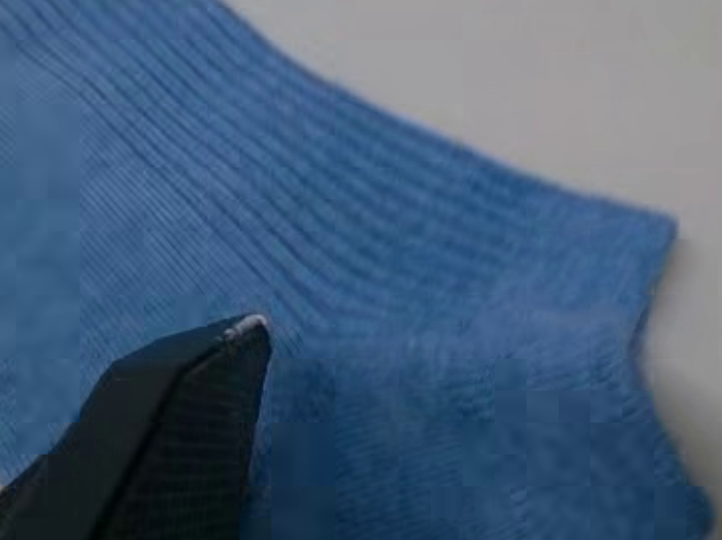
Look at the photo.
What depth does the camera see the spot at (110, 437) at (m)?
~0.069 metres
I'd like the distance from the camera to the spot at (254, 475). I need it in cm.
~9.8 centimetres
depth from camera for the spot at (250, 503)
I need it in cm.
~9.6 centimetres
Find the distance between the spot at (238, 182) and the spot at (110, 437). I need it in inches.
~2.4 inches
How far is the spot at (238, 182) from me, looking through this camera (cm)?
~12.3 centimetres
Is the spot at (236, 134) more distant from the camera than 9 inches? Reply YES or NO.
NO
